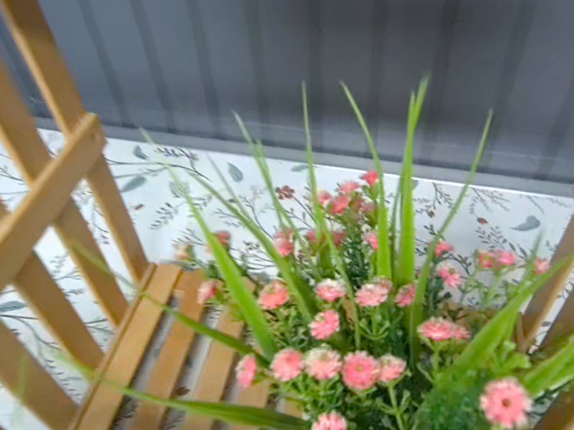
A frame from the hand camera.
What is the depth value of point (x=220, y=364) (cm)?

32.6 cm

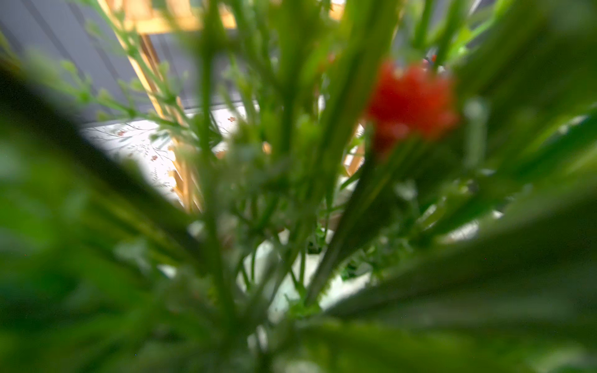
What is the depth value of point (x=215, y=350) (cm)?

5.6 cm

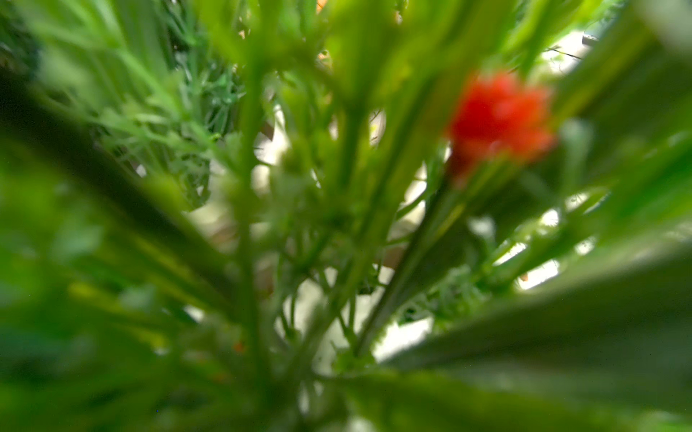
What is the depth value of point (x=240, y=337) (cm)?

12.0 cm

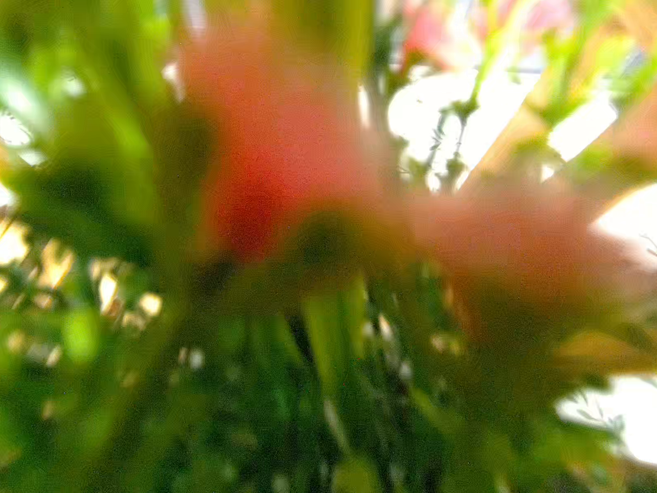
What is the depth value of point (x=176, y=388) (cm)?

9.8 cm

